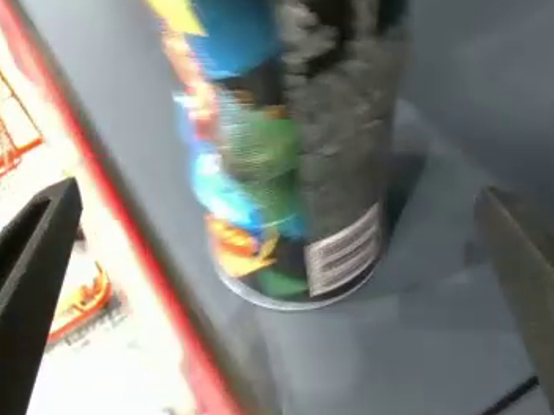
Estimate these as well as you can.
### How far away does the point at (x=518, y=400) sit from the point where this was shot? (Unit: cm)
15.8

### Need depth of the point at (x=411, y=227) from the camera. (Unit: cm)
19.9

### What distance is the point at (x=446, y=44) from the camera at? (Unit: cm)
24.8

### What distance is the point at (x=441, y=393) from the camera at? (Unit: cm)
16.1

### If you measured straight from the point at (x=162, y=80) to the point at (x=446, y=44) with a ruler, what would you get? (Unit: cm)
13.9

